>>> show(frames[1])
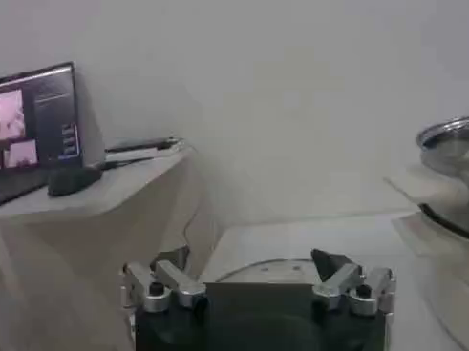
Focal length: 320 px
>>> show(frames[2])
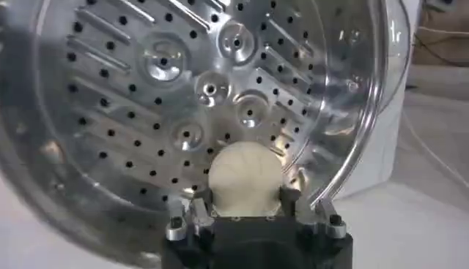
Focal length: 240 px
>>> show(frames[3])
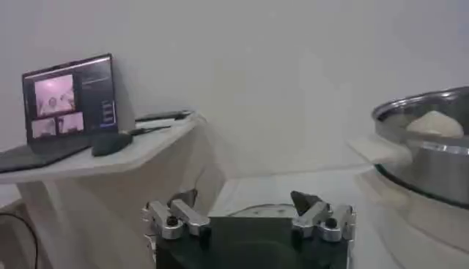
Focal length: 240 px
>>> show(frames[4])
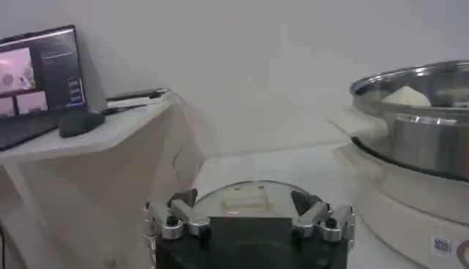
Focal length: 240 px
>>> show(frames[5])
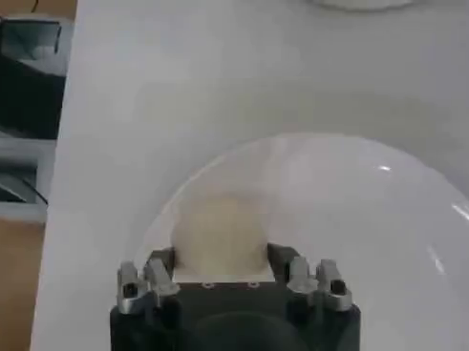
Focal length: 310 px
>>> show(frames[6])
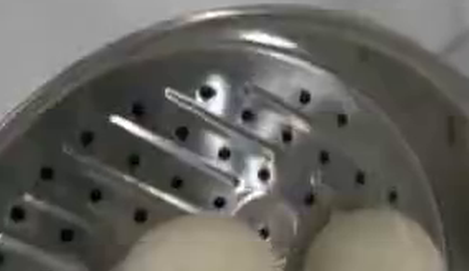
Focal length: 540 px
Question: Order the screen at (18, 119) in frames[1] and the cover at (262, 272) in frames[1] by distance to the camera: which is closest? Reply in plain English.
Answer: the cover

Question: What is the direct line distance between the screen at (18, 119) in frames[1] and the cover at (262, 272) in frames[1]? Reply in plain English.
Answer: 69.3 cm or so.

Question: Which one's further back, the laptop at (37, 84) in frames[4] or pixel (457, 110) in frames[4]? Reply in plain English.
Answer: The laptop at (37, 84) in frames[4] lies farther out.

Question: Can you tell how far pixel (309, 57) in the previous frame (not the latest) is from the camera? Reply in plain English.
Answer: I'd say 30.2 cm.

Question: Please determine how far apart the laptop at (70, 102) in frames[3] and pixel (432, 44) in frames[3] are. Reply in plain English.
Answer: Just about 102.5 cm.

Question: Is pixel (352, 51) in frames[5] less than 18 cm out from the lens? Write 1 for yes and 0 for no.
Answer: 0

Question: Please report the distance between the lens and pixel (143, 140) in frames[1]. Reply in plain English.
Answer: I'd estimate 75.2 cm.

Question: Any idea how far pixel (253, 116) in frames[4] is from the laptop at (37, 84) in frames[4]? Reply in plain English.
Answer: That's roughly 64.1 cm.

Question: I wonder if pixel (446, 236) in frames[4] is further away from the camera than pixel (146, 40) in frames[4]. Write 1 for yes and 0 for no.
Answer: 0

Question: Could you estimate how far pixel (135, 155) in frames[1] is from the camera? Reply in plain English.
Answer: 67.7 cm.

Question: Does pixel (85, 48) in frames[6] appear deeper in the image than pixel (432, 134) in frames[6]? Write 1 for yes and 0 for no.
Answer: 1

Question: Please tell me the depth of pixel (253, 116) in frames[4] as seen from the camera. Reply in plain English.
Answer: 71.5 cm or so.

